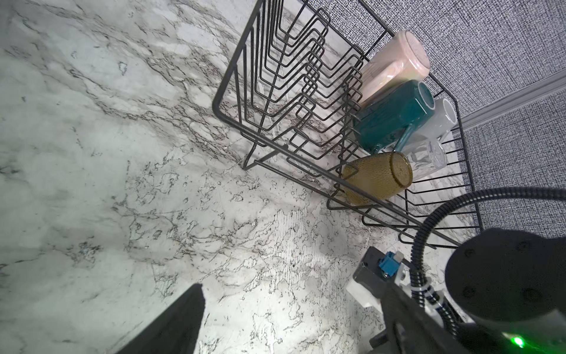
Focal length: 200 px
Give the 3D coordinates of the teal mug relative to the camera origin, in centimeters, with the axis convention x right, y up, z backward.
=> (16.3, 9.7, -31.3)
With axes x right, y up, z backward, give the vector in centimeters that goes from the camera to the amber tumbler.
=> (12.2, 1.0, -27.0)
